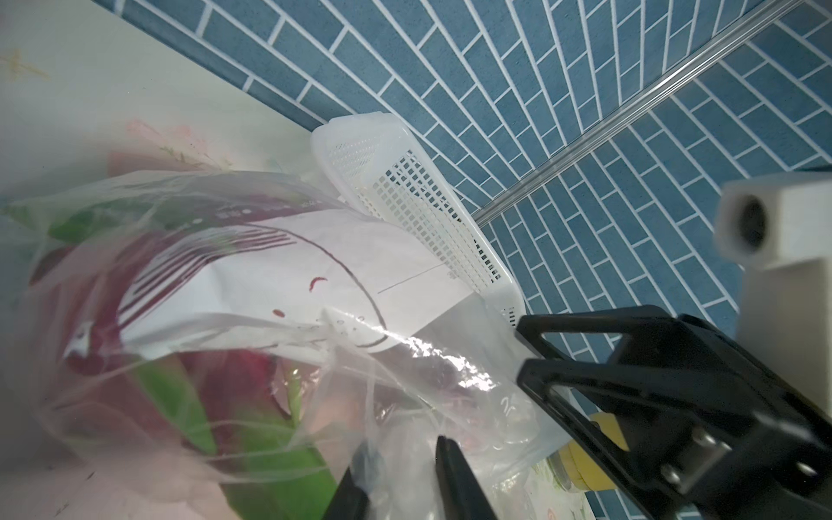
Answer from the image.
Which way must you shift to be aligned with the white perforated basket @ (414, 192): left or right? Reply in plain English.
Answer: The lateral correction needed for the white perforated basket @ (414, 192) is to the right.
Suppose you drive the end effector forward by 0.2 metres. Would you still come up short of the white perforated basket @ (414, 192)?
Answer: Yes
